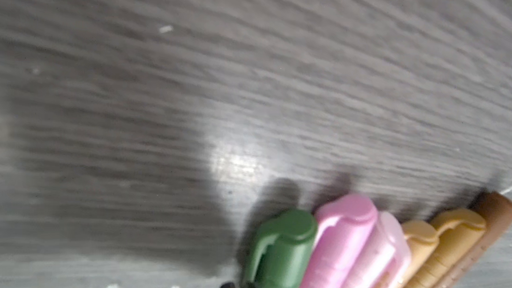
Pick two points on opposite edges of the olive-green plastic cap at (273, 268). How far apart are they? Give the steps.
Actual span: about 1.8 cm
Edge pixels: (245, 258), (301, 278)
Span in the image = sqrt((301 - 245)^2 + (278 - 258)^2) = 59 px
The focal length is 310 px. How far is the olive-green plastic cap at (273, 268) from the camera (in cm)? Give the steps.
Distance from the camera = focal length * actual span / span in the image = 310 * 1.8 / 59 = 9.5 cm
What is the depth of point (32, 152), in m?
0.06
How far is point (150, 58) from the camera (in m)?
0.06
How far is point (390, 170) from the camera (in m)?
0.10
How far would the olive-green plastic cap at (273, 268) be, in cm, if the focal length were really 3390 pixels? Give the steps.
Distance from the camera = focal length * actual span / span in the image = 3390 * 1.8 / 59 = 103.4 cm
